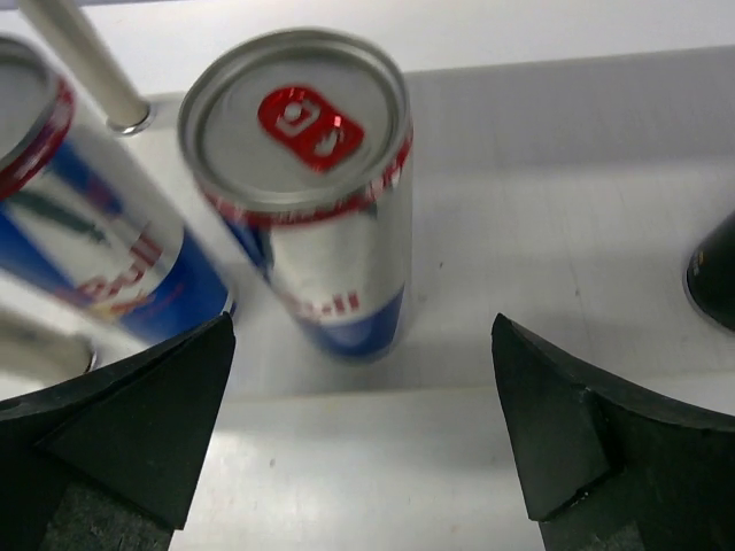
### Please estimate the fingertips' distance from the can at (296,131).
74 mm

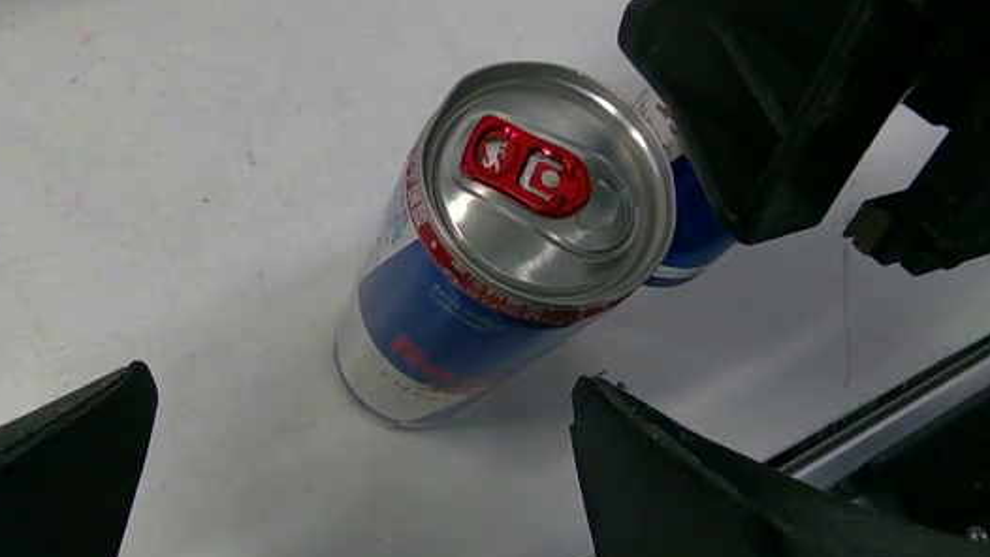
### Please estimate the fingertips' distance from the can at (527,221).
47 mm

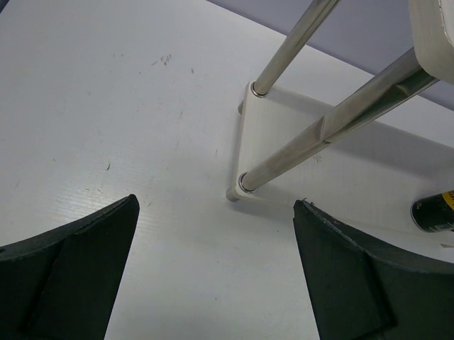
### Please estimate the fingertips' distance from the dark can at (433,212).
437 mm

